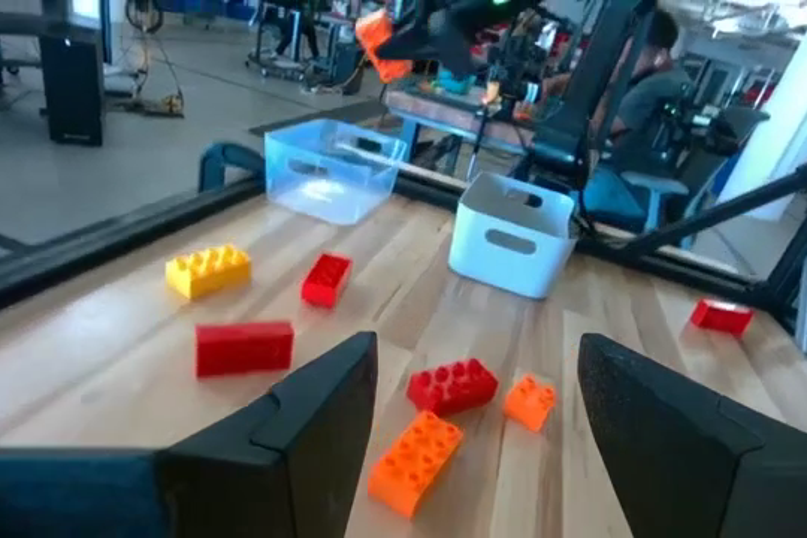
Question: Which way should the wrist camera pan, left or right, to bring the red block @ <241, 348> to the middle of the image?
A) left B) right
Answer: A

Question: Suppose the yellow-orange block @ <211, 269> moved straight down the image without any sideways drift. Would it end up in the left half of the frame?
A) no B) yes
Answer: B

Question: If a spotlight crossed the photo starting at the left edge, would it light the yellow-orange block @ <211, 269> after or before lighting the centre?
A) after B) before
Answer: B

Question: If something is placed just left of the red block @ <241, 348> in the picture, is it on the side of the red block @ <241, 348> that faces the small orange block @ <531, 398>?
A) yes B) no
Answer: B

